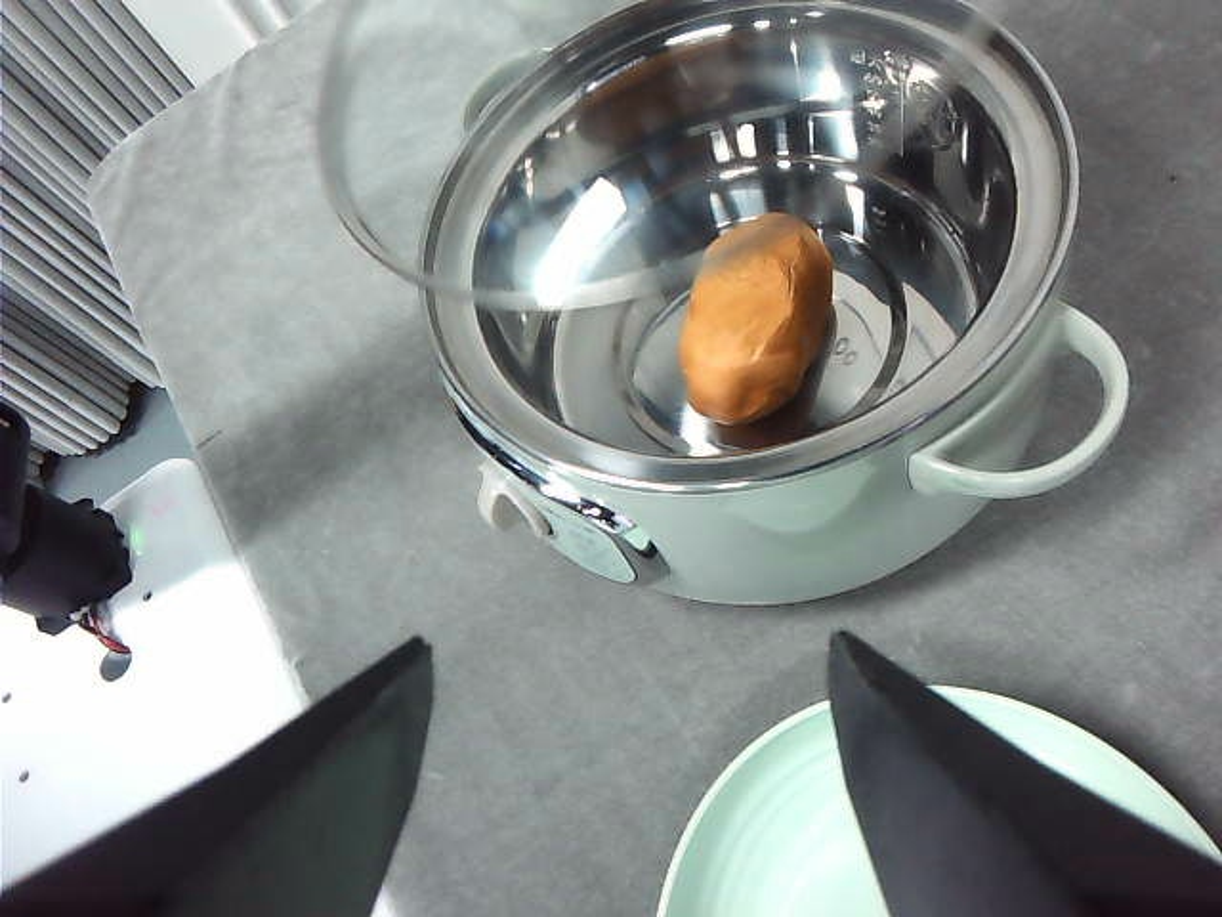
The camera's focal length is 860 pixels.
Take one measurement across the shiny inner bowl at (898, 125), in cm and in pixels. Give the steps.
Real size ≈ 23.5 cm
Edge pixels: (427, 244), (1065, 236)
Size in pixels = √((1065 - 427)² + (244 - 236)²) = 638 px
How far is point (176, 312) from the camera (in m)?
0.584
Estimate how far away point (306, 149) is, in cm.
62.4
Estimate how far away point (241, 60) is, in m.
0.699
